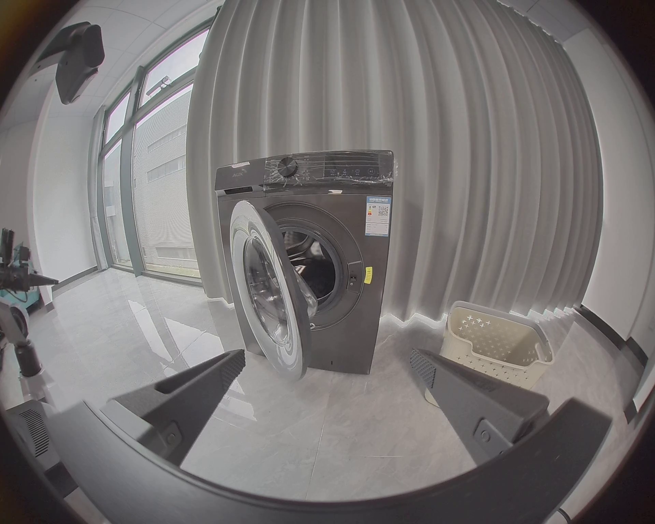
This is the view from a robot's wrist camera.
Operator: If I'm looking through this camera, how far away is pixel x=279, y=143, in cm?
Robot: 84.7 cm.
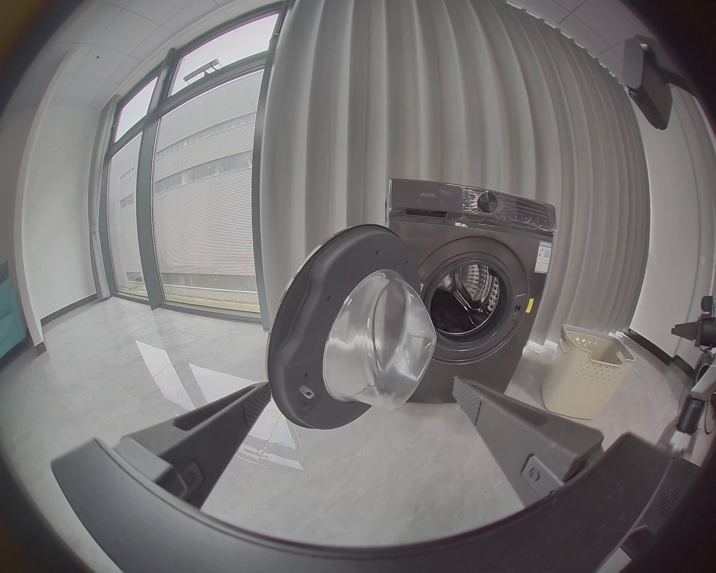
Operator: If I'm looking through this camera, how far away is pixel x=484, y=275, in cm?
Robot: 83.8 cm.
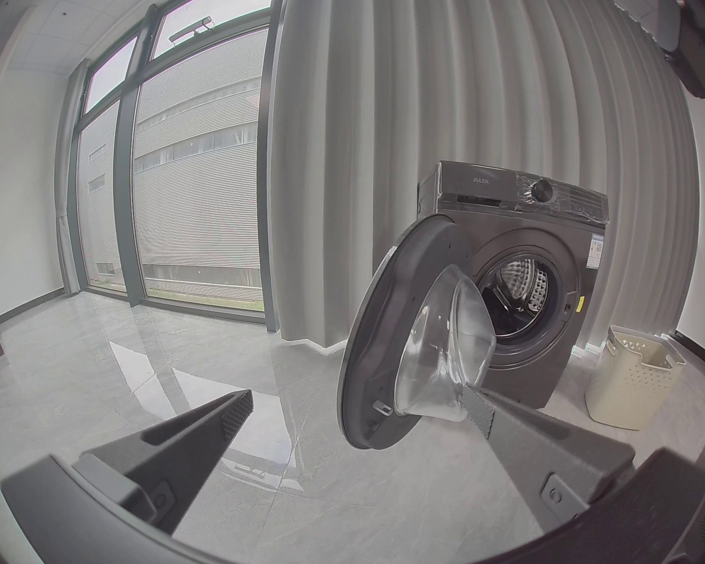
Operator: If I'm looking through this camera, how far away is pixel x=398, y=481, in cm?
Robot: 49.6 cm.
